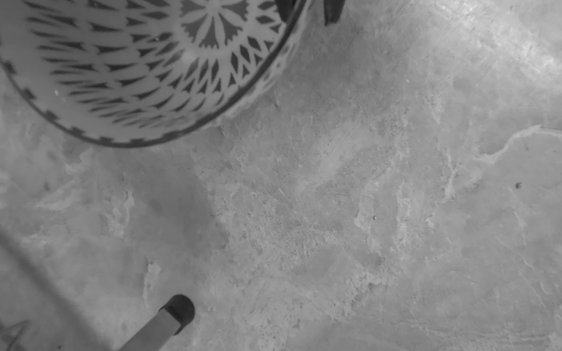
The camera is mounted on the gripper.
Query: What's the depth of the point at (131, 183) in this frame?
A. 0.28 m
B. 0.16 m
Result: B
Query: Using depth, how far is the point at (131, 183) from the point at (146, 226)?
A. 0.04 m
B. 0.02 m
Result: B
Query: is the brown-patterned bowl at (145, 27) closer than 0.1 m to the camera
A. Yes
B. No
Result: B
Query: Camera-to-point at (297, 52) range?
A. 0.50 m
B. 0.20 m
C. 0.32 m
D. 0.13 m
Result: D
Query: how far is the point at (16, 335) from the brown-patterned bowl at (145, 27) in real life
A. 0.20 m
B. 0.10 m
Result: A
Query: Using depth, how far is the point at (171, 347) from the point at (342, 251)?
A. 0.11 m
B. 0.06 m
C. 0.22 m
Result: A
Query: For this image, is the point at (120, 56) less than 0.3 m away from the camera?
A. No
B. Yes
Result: B
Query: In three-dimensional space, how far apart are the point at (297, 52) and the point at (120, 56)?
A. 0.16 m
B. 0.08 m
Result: B
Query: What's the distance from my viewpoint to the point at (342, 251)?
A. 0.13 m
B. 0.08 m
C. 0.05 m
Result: A
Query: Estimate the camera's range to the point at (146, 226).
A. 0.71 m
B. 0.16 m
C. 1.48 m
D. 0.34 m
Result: B
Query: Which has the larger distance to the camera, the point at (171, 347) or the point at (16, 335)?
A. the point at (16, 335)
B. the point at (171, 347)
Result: A
